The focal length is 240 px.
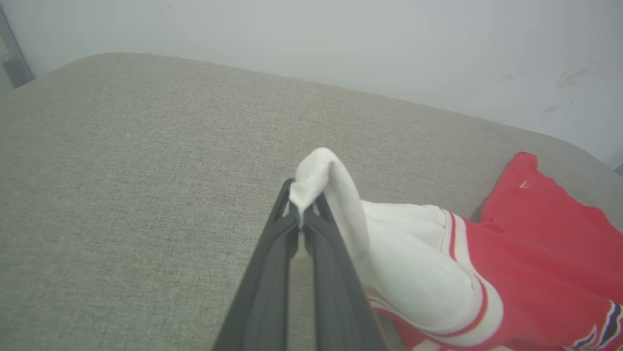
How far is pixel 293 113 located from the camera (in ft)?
1.034

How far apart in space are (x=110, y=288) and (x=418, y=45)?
0.672 m

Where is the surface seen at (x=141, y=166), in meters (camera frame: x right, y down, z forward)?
(-0.146, -0.001, 0.203)

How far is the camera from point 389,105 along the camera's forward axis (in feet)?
1.351

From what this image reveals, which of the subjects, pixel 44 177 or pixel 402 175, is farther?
pixel 402 175

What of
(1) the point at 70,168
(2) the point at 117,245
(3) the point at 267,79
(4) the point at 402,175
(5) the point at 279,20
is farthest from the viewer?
(5) the point at 279,20

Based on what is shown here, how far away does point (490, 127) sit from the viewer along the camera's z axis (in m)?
0.441

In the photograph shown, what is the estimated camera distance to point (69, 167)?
0.188 meters

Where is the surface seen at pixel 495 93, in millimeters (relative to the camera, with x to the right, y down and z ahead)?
(511, -203, 634)

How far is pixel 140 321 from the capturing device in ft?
0.432

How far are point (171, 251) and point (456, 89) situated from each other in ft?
2.383

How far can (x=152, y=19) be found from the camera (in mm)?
512

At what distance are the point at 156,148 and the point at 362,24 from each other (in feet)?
1.653

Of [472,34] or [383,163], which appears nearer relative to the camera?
[383,163]

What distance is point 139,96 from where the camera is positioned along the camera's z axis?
11.13 inches

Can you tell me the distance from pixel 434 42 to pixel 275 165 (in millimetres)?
543

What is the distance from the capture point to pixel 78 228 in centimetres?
15.7

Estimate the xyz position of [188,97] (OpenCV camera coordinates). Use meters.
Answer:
(-0.154, -0.090, 0.299)

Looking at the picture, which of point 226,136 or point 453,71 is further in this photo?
point 453,71

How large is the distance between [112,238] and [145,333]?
69 millimetres

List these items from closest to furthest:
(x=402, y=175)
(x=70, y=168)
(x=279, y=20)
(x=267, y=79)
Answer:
(x=70, y=168) < (x=402, y=175) < (x=267, y=79) < (x=279, y=20)

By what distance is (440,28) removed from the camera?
1.742 ft

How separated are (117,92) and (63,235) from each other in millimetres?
201
